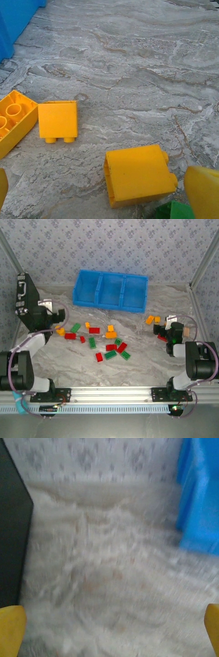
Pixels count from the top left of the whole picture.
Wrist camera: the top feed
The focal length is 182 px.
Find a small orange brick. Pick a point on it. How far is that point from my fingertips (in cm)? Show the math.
Where the fingertips would meet: pixel (96, 176), depth ≈ 9.3 cm
Small orange brick: pixel (58, 119), depth ≈ 14.8 cm
Forward = object depth - fingertip depth = 14.8 - 9.3 = 5.5 cm
Right of the fingertips ≈ -3.1 cm
Down from the fingertips ≈ -2.6 cm
Total distance = √(forward² + right² + down²) = √(5.5² + (-3.1)² + (-2.6)²) = 6.8 cm
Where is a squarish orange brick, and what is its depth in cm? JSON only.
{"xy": [138, 175], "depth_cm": 11.5}
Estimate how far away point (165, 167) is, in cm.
11.8
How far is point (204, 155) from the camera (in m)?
0.156
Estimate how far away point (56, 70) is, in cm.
21.6
